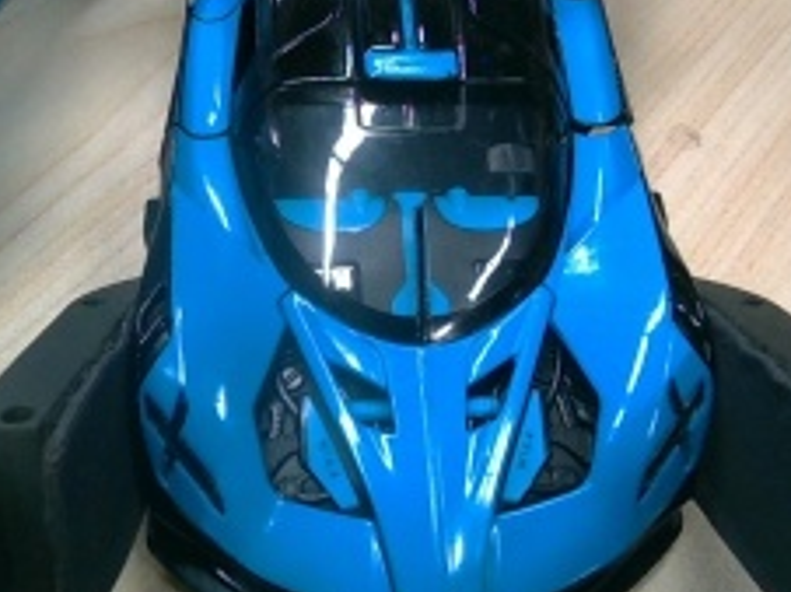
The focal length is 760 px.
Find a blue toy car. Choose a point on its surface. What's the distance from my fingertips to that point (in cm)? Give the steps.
Where the fingertips would meet: pixel (405, 331), depth ≈ 11.4 cm
Blue toy car: pixel (425, 345), depth ≈ 8.8 cm
Ahead = object depth - fingertip depth = 8.8 - 11.4 = -2.6 cm
Right of the fingertips ≈ 0.0 cm
Down from the fingertips ≈ 0.0 cm
Distance = sqrt(ahead^2 + right^2 + down^2) = sqrt((-2.6)^2 + 0.0^2 + 0.0^2) = 2.6 cm
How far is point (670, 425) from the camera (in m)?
0.083
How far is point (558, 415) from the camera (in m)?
0.086
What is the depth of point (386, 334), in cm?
8.8
